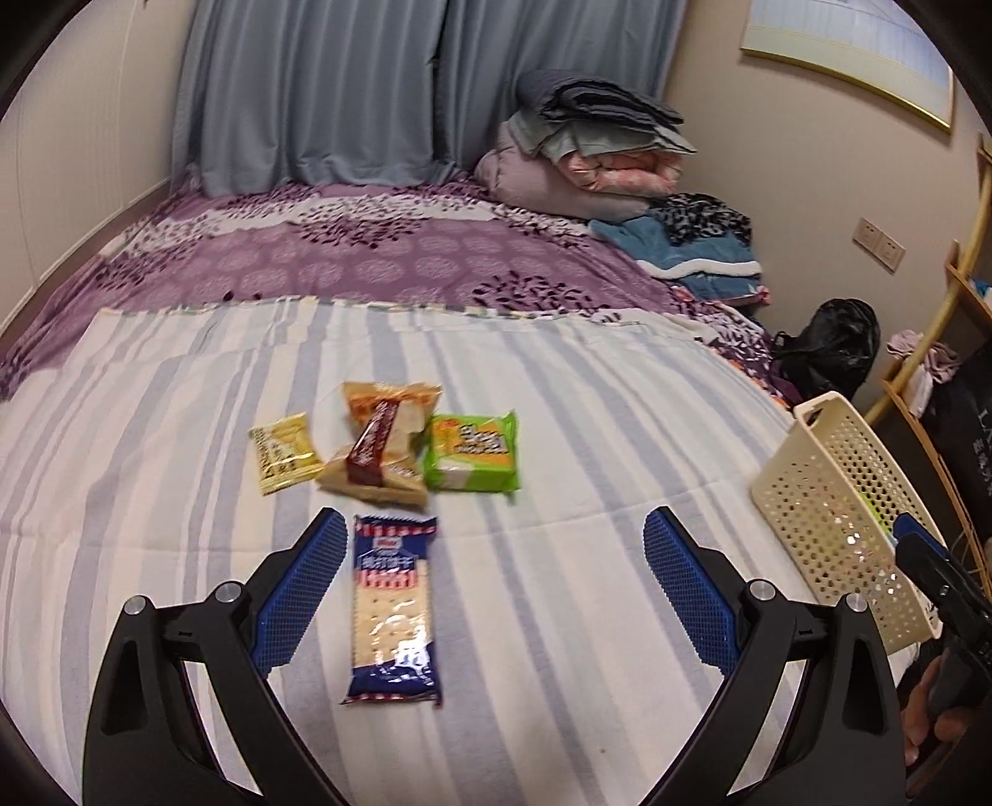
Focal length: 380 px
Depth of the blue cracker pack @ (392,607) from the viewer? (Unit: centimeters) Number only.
18.9
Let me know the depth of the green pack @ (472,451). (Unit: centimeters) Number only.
27.8
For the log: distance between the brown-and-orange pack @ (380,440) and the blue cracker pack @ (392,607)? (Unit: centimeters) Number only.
11.2
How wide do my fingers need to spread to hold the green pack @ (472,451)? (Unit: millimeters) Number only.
69
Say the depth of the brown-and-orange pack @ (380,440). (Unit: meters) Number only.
0.253
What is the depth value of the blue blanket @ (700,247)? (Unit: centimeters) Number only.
98.4
